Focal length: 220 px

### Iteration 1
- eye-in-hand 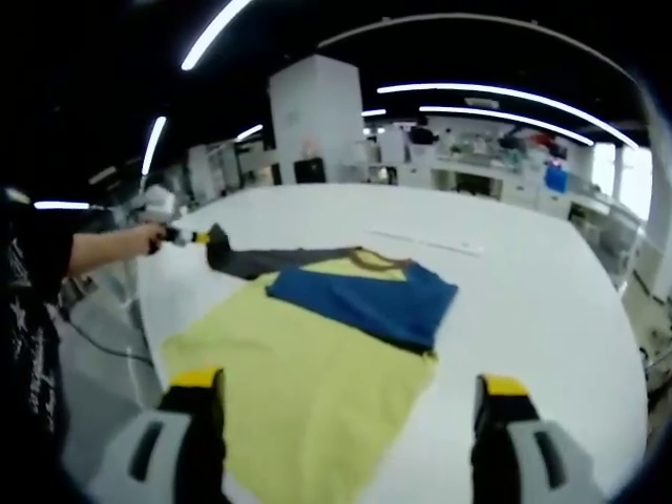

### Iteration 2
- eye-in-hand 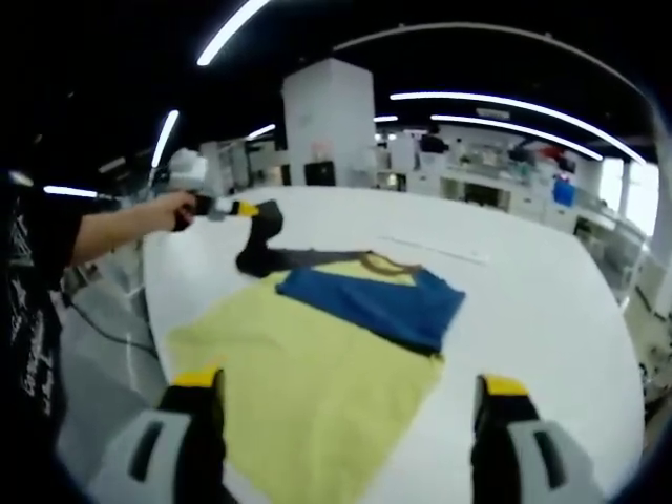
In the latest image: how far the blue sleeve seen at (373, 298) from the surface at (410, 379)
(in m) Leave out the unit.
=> 0.15
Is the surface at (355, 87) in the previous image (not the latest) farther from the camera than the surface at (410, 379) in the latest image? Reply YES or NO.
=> YES.
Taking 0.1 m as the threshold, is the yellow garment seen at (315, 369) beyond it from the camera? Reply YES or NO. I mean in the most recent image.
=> YES.
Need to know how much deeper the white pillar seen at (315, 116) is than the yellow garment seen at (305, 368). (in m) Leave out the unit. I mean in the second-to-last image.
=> 2.15
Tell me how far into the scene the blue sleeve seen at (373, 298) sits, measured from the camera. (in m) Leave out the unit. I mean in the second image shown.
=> 0.35
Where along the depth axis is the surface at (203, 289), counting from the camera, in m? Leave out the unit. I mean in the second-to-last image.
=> 0.43
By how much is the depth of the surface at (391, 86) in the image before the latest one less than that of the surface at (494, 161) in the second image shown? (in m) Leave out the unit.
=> 0.76
